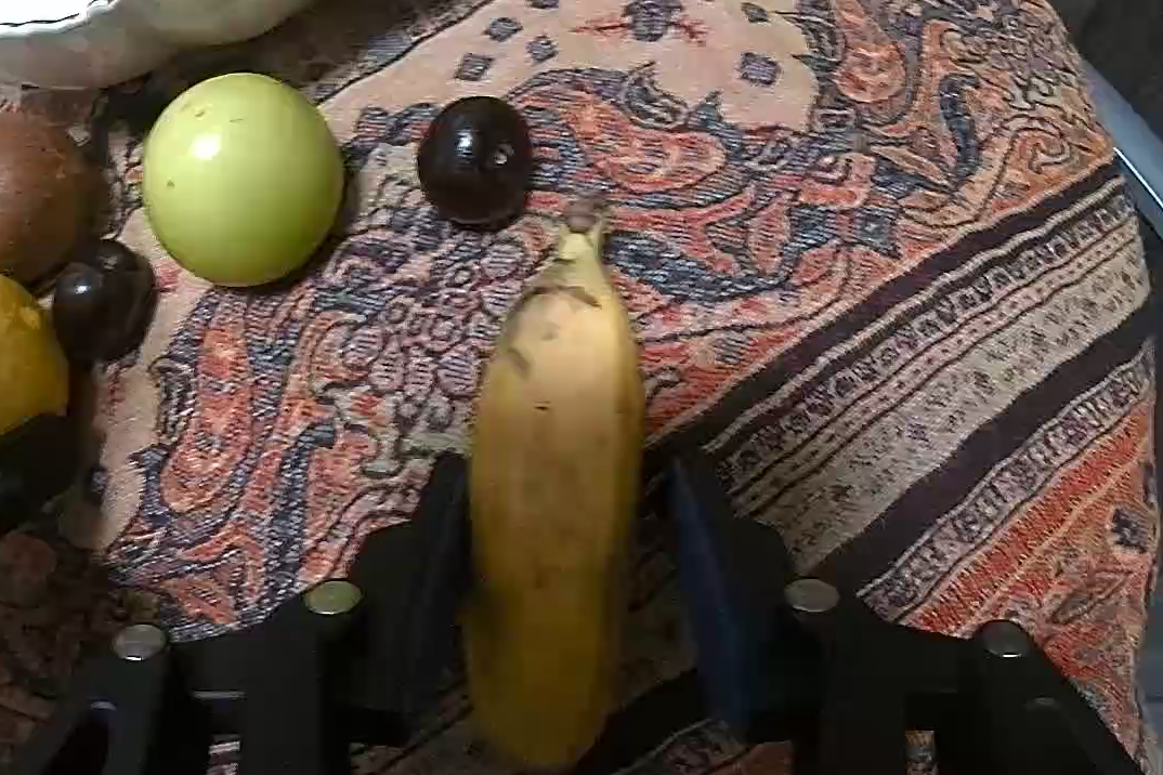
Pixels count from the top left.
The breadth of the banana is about 2.9 cm.
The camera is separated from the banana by 10.3 cm.
